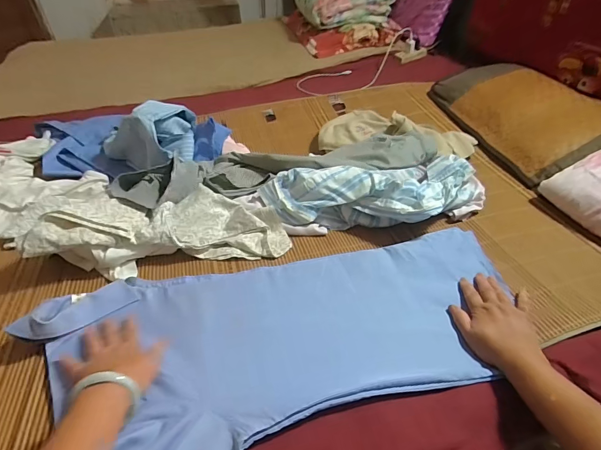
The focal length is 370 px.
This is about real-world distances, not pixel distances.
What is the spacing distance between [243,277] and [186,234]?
144 mm

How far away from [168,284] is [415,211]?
470mm

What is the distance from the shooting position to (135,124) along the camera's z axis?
2.795 ft

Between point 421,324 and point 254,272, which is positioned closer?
point 421,324

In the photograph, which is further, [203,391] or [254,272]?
[254,272]

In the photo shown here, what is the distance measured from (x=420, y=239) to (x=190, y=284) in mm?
443

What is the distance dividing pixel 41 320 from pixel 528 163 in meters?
1.035

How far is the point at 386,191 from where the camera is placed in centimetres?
73.1

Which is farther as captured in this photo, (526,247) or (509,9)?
(509,9)

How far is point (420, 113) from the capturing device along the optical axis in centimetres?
118.9

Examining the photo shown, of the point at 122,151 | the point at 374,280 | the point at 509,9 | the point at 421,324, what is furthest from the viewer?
the point at 509,9

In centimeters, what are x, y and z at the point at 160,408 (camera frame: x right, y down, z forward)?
(-17.8, 23.4, 45.6)

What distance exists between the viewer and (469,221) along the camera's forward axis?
77.6cm

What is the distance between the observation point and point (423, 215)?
27.34 inches

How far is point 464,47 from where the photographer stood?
1.492 meters

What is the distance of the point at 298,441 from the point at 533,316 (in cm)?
40.3

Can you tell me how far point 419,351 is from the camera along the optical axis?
1.732 feet

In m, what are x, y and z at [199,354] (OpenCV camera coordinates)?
(-0.146, 0.188, 0.521)

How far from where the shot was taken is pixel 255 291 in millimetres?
623

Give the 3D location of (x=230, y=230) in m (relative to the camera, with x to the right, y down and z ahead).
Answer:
(-0.140, 0.013, 0.743)

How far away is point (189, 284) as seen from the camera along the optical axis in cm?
64.2

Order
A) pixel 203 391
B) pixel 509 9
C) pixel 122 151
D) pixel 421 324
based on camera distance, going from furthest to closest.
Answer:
pixel 509 9, pixel 122 151, pixel 421 324, pixel 203 391

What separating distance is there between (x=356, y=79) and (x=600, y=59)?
779 millimetres
